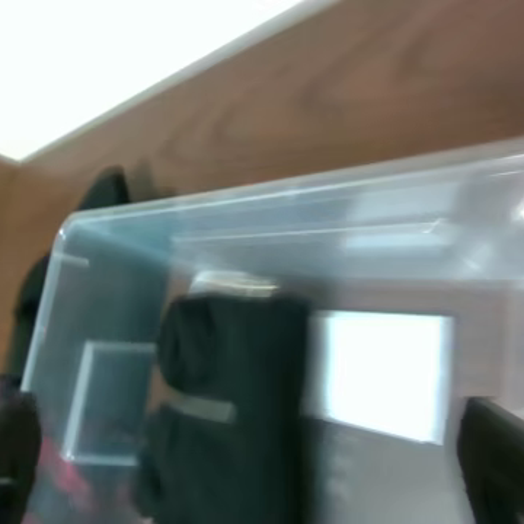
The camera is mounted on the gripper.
Input: Is the dark garment at <219, 475> to the gripper's left or to its right?
Output: left
Input: Going 90 millimeters along the direction the fingers point: short of the dark garment at <219, 475> still?
Output: yes
Input: In the gripper's own coordinates, how far up or down is the dark garment at <219, 475> from its approach axis, in mm?
Output: down by 173 millimeters
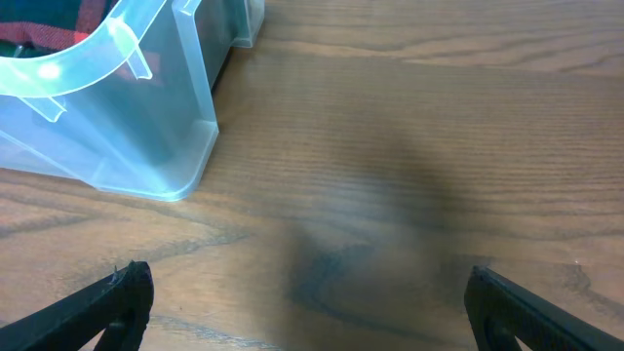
Input: Is the plaid garment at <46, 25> to the gripper's left or to its right?
Output: left
Input: Going 290 millimeters along the direction the fingers point: short of the plaid garment still?
Output: no
Input: In the gripper's own coordinates, how far up or down is the plaid garment from its approach axis, in mm?
Output: up by 74 millimeters
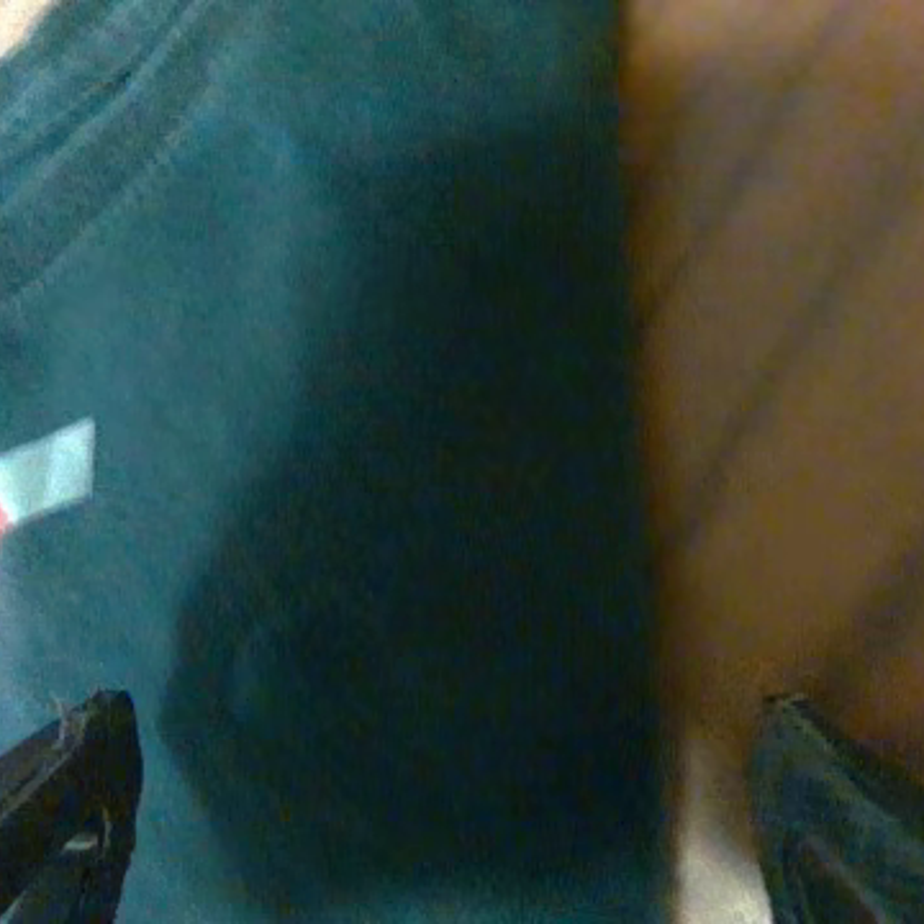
Input: Is the dark garment at <268, 201> to the gripper's left or to its right?
Output: left
Input: Going 110 millimeters along the direction the fingers point: short of the dark garment at <268, 201> still?
Output: no
Input: In the gripper's own coordinates, how far up or down is the dark garment at <268, 201> from its approach axis, in mm?
Output: up by 53 millimeters
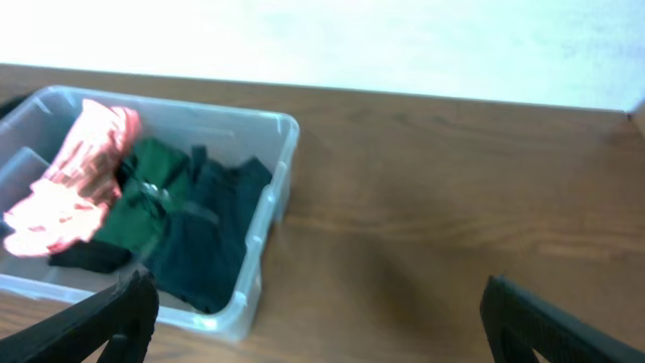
Input: Is the dark garment at <194, 262> to the gripper's left or to its right?
Output: left
Input: Going 500 millimeters along the direction the fingers point: short of the dark garment at <194, 262> still?
Output: no
